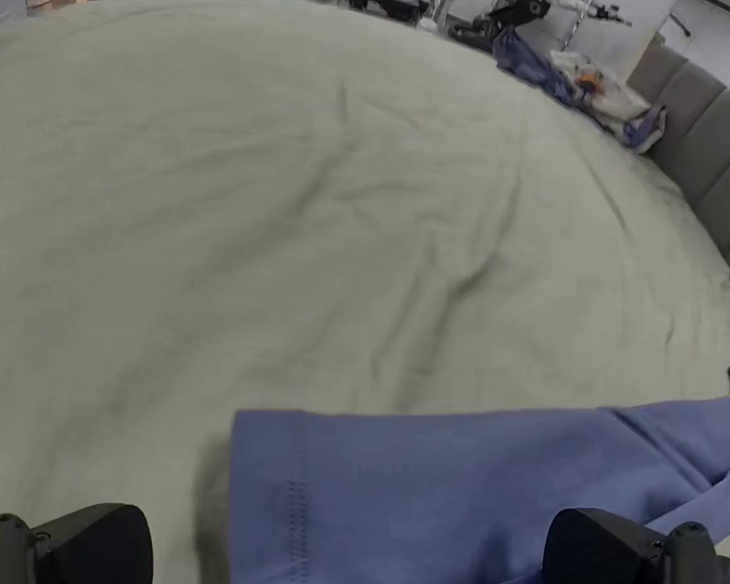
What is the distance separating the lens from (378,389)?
0.475ft

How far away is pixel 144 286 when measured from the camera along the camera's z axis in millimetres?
141

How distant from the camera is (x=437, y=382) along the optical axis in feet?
0.508

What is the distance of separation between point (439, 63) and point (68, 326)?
0.635 metres

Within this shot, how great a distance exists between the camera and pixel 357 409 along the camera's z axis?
0.136 metres

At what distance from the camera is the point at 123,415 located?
106 millimetres

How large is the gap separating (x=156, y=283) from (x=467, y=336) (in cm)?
15.1

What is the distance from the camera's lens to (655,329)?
0.254 meters

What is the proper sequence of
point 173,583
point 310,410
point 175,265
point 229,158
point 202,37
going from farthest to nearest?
point 202,37 > point 229,158 > point 175,265 > point 310,410 > point 173,583

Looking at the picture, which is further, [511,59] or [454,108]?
[511,59]

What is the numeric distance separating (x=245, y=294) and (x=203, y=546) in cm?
10.4

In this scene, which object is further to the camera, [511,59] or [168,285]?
[511,59]

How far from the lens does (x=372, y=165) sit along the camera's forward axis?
0.248 m

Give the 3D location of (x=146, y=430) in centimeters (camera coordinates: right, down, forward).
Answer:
(-7.8, 4.7, 10.6)

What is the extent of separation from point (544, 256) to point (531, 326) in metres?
0.076

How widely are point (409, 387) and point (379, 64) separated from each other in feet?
1.445

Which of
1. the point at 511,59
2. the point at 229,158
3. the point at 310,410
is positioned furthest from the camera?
the point at 511,59

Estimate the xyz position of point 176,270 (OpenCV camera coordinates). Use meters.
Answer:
(-0.085, -0.012, 0.151)

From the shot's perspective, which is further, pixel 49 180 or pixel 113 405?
pixel 49 180

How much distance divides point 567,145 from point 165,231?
0.546 metres

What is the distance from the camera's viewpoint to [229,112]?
0.817ft

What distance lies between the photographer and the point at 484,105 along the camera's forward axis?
44.0 cm

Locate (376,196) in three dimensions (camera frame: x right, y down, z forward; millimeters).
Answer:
(7, -60, 225)
